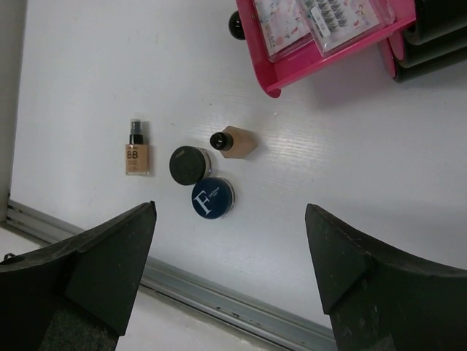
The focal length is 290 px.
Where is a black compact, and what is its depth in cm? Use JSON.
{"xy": [190, 161], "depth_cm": 44.1}
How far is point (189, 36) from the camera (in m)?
0.47
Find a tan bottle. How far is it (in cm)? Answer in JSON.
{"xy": [236, 142], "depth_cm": 36.8}
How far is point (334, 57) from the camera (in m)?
0.24
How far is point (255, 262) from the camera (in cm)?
43.4
